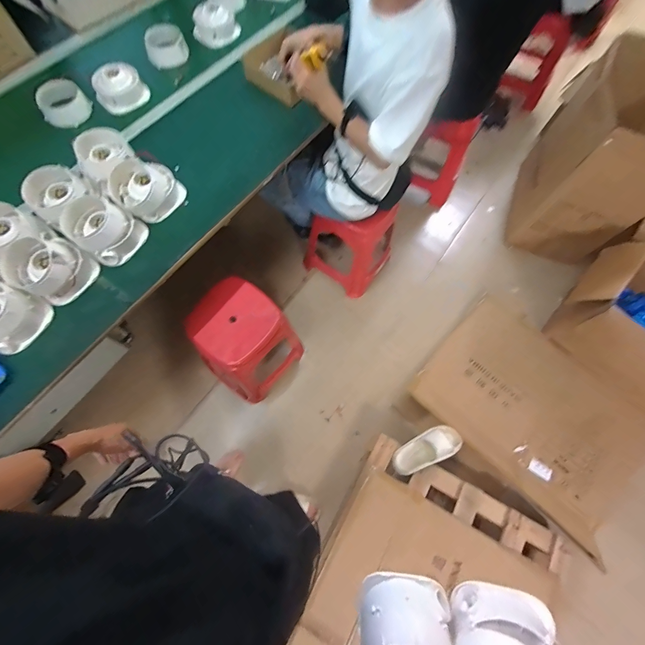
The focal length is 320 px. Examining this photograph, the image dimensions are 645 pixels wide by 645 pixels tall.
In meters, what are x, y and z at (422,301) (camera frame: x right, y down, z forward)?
(0.490, -0.104, 1.575)

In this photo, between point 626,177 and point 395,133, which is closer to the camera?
point 395,133

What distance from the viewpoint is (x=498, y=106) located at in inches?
76.70

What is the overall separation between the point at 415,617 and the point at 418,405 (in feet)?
3.084

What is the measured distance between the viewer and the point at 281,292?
159.8 cm

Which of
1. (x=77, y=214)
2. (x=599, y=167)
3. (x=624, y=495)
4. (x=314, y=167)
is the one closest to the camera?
(x=77, y=214)

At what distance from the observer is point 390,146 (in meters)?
0.821

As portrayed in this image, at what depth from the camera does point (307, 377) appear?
4.652 feet

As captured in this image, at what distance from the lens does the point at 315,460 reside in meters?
1.317

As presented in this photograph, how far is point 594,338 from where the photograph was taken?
1.540 m

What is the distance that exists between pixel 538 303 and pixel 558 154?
0.662 metres

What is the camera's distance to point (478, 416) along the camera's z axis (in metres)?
1.378

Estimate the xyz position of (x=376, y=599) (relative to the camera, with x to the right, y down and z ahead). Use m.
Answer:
(0.080, 0.409, 0.474)

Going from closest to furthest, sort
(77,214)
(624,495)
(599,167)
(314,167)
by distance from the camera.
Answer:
1. (77,214)
2. (314,167)
3. (599,167)
4. (624,495)

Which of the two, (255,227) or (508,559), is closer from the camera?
(508,559)

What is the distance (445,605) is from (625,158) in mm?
1518

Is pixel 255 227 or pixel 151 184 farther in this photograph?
pixel 255 227

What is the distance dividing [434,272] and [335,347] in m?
0.643

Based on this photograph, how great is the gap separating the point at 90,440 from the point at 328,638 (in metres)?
0.997

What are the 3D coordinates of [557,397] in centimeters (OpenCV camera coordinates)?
(100.0, 31.7, 136.4)

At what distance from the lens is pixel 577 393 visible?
1.349m

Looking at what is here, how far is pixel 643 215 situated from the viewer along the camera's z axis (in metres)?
1.295

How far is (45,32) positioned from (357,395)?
168.0cm
